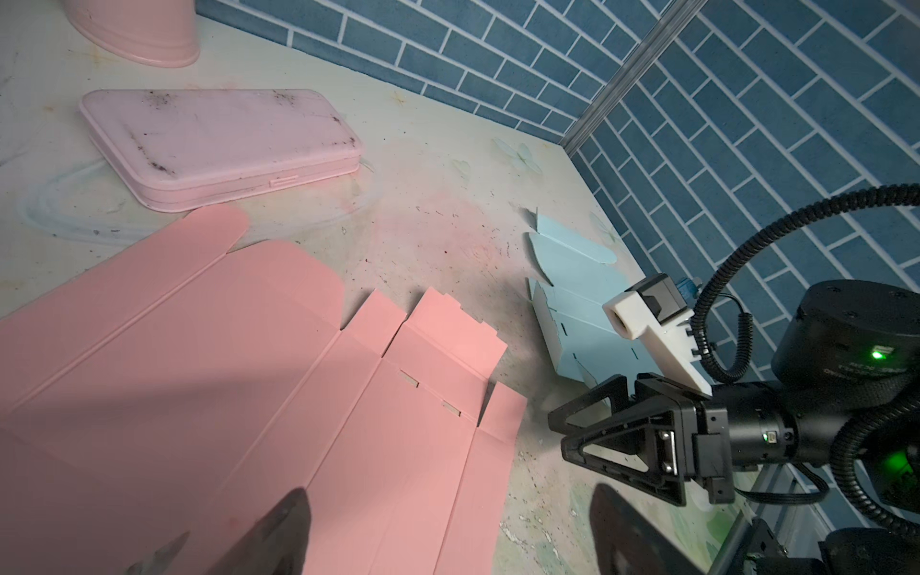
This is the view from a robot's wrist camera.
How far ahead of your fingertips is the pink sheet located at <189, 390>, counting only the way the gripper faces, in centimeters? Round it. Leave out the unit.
10

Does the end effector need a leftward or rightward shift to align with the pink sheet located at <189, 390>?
left

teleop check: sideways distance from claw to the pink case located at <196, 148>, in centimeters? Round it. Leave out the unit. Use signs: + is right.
-19

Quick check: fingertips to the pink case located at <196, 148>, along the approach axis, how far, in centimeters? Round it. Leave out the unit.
22

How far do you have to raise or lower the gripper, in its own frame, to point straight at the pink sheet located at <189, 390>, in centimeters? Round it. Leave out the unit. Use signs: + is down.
4

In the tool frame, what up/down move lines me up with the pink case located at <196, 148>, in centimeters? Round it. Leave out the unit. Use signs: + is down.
-8

